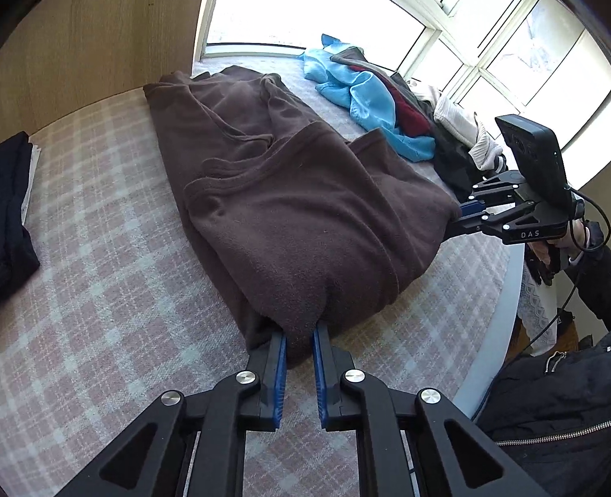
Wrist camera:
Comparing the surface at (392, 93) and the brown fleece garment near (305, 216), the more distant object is the surface at (392, 93).
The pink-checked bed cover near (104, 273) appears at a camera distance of 13 cm.
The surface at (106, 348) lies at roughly 11 cm from the camera.
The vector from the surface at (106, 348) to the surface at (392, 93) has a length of 50 cm.
